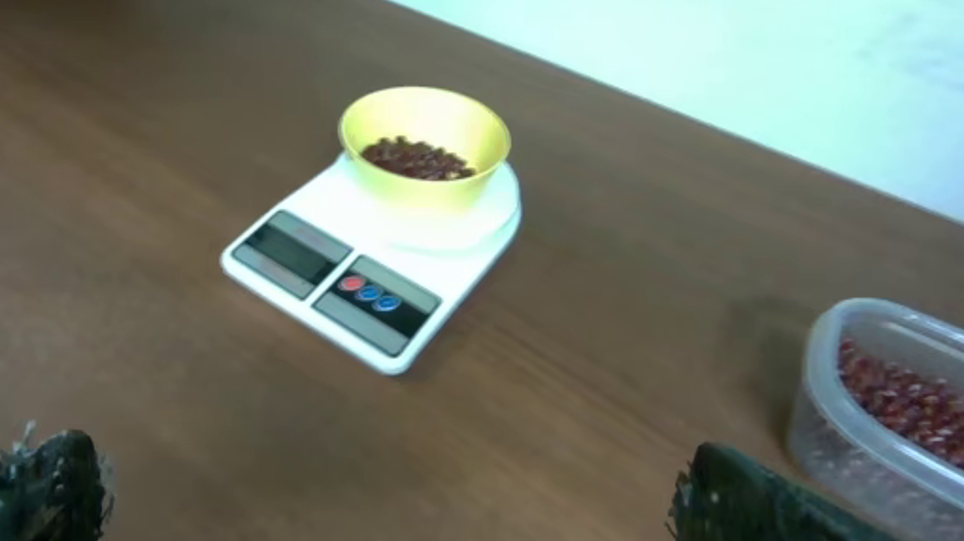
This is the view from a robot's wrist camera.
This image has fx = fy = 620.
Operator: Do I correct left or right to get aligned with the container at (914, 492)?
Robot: Right
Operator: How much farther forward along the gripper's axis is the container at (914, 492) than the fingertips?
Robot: 161mm
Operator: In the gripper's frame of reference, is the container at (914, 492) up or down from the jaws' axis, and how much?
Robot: 175mm down
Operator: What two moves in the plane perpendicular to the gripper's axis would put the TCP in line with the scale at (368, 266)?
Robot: 22mm to the left and 118mm down
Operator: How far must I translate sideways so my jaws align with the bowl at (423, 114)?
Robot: 17mm to the right
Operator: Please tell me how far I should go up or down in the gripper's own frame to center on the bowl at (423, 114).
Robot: 36mm down
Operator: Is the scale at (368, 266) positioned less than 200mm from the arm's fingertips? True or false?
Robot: False
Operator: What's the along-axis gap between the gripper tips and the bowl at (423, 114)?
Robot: 411mm
